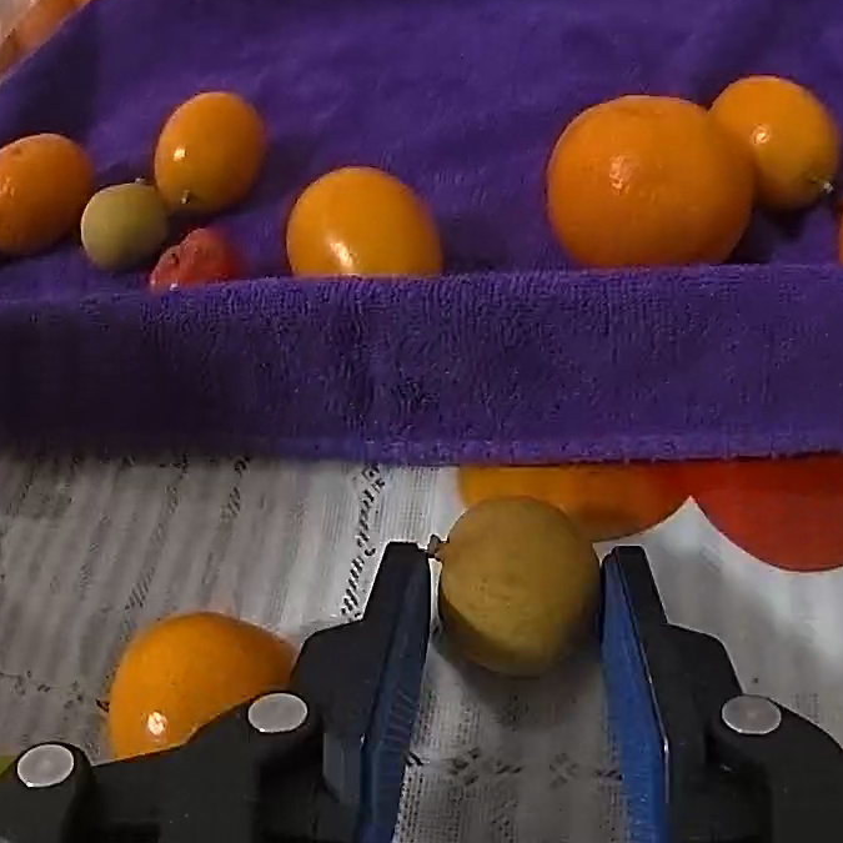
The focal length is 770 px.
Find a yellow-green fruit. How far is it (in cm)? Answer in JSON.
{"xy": [520, 602], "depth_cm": 10.6}
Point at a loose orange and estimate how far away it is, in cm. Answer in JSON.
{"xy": [191, 681], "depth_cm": 9.8}
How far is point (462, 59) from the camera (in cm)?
24.2
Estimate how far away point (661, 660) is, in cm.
9.1
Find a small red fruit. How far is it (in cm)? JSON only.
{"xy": [195, 259], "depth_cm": 16.1}
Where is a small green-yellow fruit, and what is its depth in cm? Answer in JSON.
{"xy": [123, 225], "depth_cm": 18.4}
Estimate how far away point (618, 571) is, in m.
0.11
